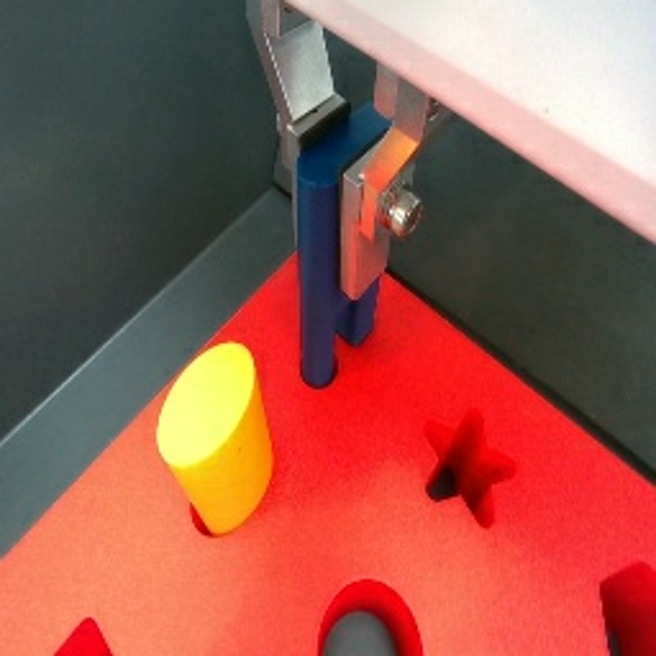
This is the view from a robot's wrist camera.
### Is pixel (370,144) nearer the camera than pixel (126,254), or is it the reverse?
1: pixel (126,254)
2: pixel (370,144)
2: pixel (370,144)

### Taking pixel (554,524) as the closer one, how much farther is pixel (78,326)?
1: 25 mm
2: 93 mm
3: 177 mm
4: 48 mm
2: 93 mm

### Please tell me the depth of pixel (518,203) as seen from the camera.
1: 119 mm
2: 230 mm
2: 230 mm

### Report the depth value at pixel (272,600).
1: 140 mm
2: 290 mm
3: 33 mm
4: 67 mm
1: 140 mm

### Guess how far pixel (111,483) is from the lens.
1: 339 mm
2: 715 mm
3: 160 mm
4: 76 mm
3: 160 mm

